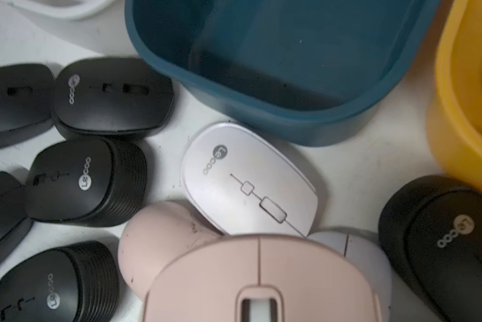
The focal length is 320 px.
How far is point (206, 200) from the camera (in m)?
0.196
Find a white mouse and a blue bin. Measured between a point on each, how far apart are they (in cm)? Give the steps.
White mouse: at (249, 190), depth ≈ 19.1 cm
Blue bin: at (280, 14), depth ≈ 23.6 cm
Offset across the image ≈ 12.5 cm
Depth offset = 23.6 − 19.1 = 4.5 cm
Distance = √(offset across the image² + depth offset²) = √(12.5² + 4.5²) = 13.3 cm
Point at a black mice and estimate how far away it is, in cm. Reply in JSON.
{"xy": [461, 252], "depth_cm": 16.5}
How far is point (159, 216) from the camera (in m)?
0.200
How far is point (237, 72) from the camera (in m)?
0.233
